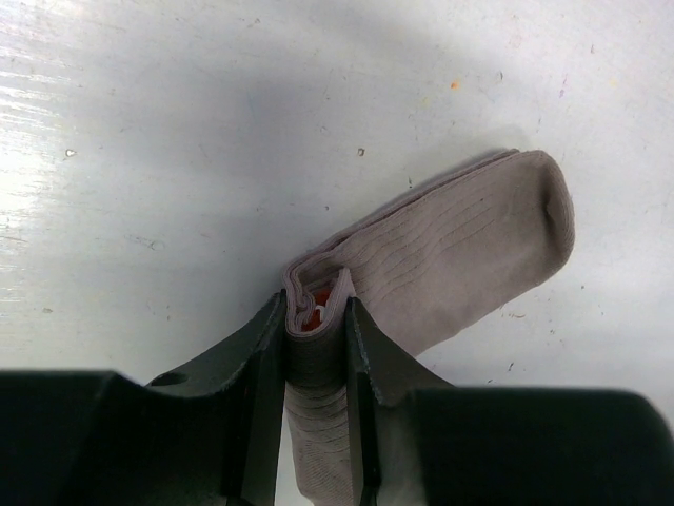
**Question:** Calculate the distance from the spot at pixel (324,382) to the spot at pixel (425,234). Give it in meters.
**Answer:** 0.072

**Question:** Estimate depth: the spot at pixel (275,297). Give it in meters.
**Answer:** 0.139

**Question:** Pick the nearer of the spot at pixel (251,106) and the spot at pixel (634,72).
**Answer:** spot at pixel (251,106)

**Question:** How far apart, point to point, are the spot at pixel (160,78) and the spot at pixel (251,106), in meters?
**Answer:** 0.026

